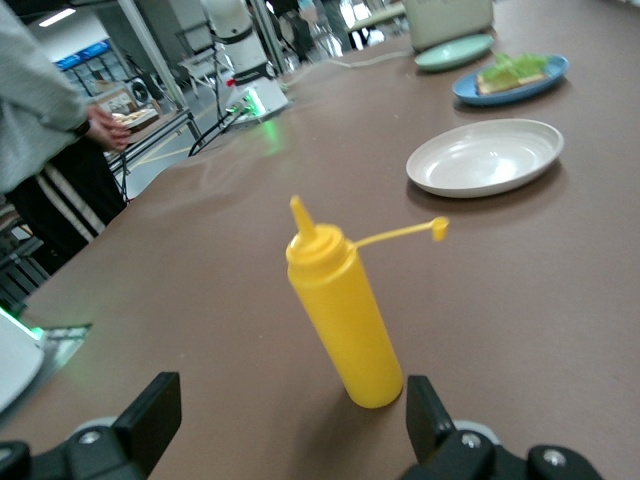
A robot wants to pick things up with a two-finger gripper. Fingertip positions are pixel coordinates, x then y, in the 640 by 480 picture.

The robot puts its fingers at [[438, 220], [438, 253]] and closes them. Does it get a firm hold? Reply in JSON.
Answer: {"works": true}

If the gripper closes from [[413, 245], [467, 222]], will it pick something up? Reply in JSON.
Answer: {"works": true}

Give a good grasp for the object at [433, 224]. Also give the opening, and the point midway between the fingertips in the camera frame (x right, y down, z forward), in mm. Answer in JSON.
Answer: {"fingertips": [[419, 236], [457, 235]], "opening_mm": 43, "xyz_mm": [132, -7, 441]}

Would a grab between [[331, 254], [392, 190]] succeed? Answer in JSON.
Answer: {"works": false, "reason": "finger_hits_object"}

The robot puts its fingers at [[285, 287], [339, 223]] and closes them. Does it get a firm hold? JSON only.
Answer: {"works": true}

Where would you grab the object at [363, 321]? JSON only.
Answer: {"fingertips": [[258, 270], [382, 237]]}

